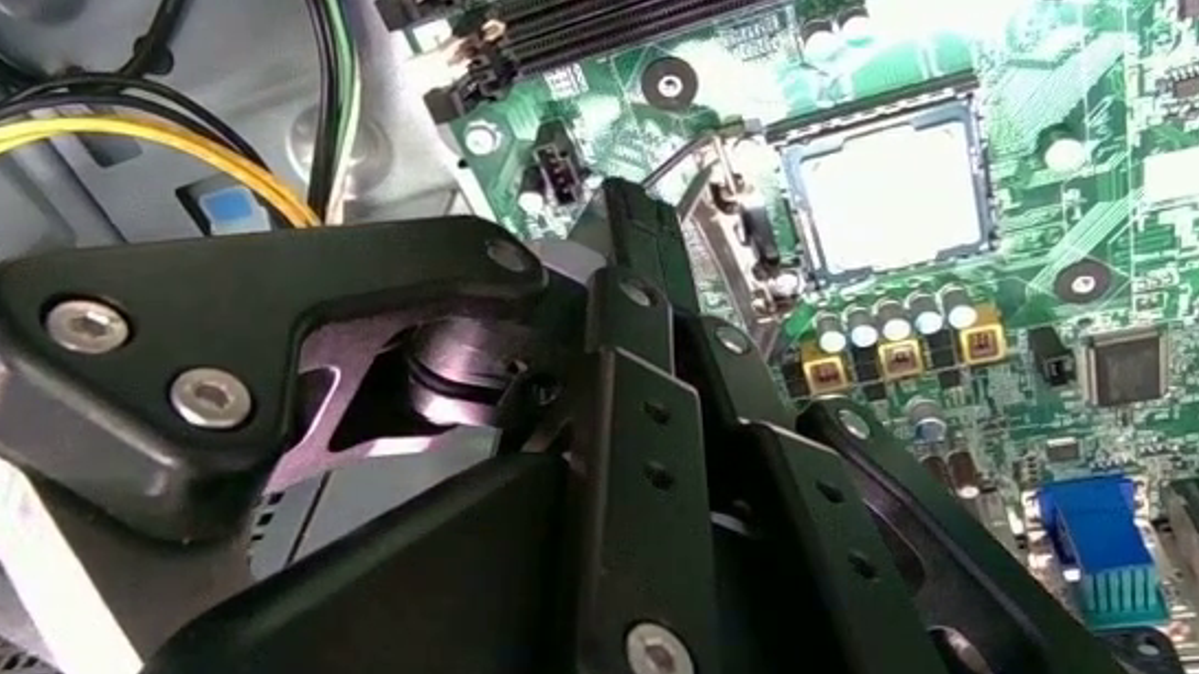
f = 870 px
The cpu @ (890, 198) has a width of 3.8 cm.
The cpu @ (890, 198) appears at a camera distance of 18.7 cm.
